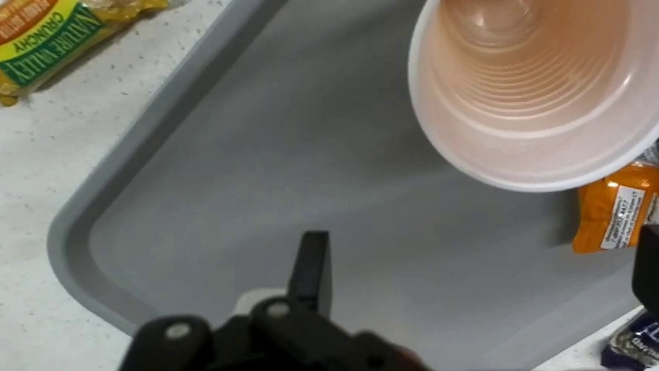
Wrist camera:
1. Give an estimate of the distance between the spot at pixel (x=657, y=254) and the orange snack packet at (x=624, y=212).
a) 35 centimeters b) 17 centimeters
b
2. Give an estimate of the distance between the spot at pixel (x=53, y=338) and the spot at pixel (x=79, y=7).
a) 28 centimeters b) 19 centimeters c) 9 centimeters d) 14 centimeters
a
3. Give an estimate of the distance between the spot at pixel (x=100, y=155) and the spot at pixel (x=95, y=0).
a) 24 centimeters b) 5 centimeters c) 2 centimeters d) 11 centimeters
d
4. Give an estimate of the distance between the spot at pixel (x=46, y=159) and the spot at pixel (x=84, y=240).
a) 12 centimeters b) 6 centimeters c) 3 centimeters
b
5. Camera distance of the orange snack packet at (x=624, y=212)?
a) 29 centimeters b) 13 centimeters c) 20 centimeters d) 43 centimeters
a
